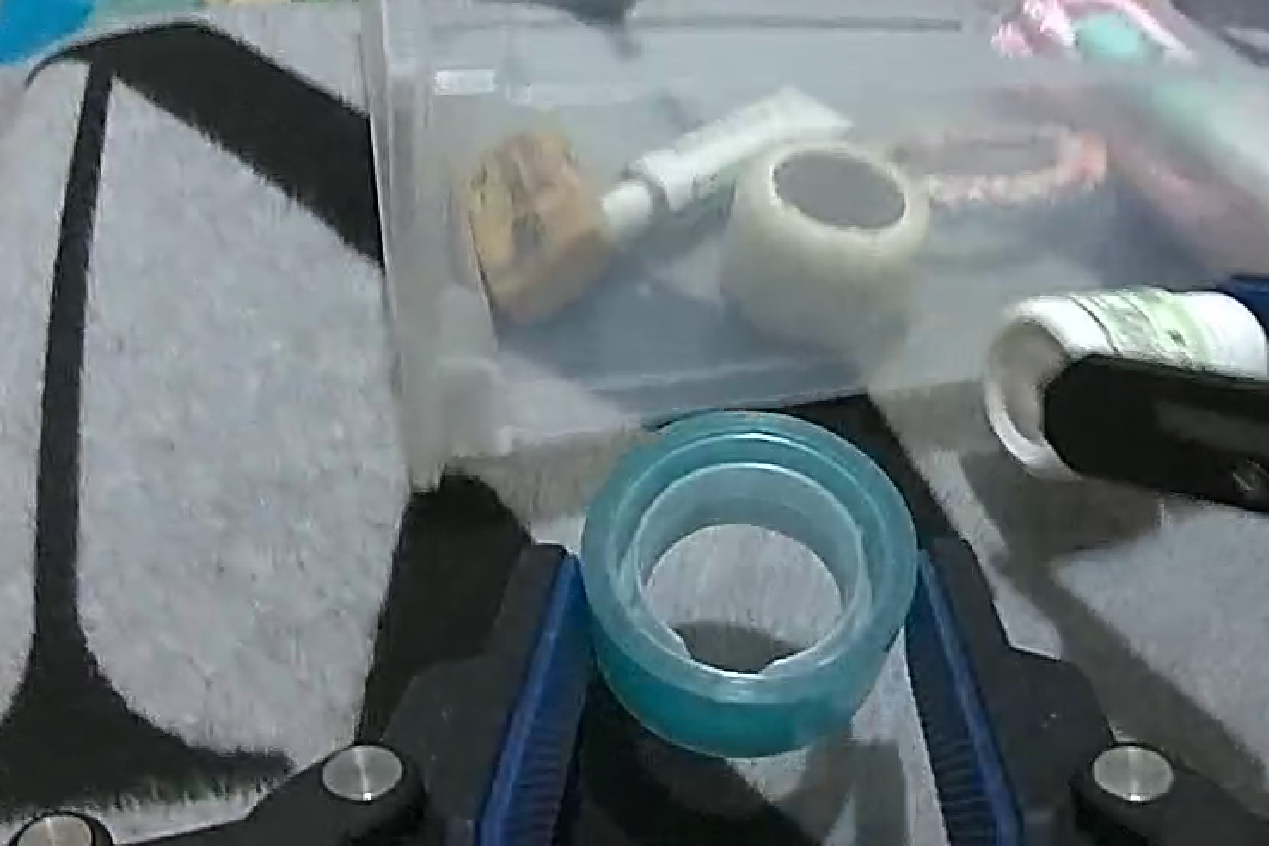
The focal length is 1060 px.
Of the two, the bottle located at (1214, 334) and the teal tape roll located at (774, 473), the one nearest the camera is the teal tape roll.
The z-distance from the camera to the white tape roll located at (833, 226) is 0.164 m.
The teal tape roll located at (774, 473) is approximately 0.037 m in width.
